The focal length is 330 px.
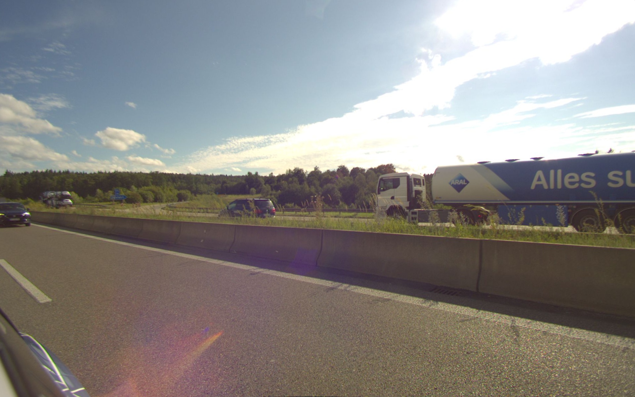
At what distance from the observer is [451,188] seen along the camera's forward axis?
18373 mm

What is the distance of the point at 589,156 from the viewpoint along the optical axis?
13.5 meters

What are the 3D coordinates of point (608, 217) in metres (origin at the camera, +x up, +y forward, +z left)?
(-0.30, 5.06, -4.54)

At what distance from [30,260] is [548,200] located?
18.6 m

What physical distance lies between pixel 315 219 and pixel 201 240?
417 centimetres

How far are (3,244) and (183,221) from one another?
23.6 ft

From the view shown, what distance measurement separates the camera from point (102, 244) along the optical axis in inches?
492

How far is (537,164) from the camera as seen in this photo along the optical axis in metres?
14.5

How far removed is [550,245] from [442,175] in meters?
13.1

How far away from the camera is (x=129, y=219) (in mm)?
15843

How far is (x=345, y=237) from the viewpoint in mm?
7409

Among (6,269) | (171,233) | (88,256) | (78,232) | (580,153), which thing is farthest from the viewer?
(78,232)

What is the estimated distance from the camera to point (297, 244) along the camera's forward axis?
8.35 metres

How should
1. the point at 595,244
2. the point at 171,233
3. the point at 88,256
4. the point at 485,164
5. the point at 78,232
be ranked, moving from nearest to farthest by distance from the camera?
the point at 595,244, the point at 88,256, the point at 171,233, the point at 485,164, the point at 78,232

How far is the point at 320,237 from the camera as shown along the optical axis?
25.9 feet

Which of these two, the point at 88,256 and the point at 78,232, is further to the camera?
the point at 78,232

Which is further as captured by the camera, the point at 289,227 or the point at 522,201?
the point at 522,201

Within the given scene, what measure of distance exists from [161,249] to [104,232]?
9.02 meters

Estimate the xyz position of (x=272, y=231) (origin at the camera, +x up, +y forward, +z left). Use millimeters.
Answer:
(-894, 9046, 1096)

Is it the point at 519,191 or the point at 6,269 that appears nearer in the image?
the point at 6,269

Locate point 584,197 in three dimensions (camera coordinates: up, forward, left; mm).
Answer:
(-7, 13338, -11005)

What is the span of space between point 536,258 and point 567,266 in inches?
14.9

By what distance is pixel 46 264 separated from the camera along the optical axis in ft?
27.4
